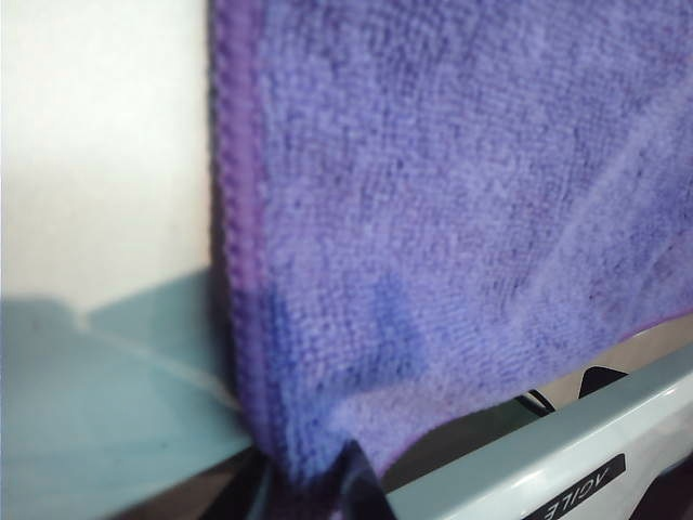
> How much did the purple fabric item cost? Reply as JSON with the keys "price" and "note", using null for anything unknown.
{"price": null, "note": "The photo can't show what it cost."}
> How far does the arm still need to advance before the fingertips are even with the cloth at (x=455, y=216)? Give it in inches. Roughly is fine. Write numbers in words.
one inch
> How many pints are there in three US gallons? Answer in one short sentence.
Three US gallons contain 24 US pints.
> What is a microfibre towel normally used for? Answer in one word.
Cleaning
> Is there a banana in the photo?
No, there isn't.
